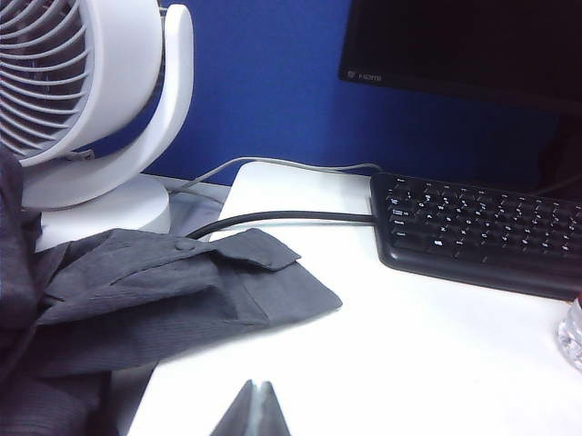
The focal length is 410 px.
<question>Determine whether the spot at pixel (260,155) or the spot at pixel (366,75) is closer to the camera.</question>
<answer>spot at pixel (366,75)</answer>
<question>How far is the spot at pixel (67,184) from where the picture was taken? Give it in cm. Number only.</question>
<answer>32.6</answer>
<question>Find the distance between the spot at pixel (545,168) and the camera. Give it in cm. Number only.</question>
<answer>48.4</answer>
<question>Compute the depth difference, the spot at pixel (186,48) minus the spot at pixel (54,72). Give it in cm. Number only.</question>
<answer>8.8</answer>
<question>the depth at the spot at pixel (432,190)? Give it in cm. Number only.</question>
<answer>42.1</answer>
